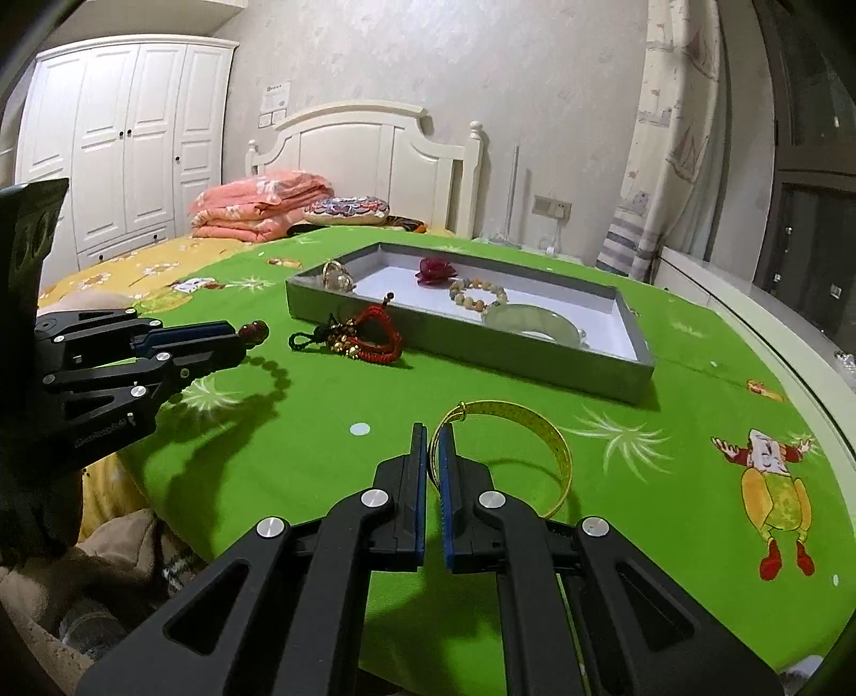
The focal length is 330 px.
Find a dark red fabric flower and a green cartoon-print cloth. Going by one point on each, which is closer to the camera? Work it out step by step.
Dark red fabric flower: pixel (435, 271), depth ~ 34.5 cm
Green cartoon-print cloth: pixel (257, 440), depth ~ 15.1 cm
Comparison: 15.1 < 34.5
Closer: green cartoon-print cloth
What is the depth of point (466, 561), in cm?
6.4
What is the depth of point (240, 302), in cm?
29.4
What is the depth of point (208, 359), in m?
0.138
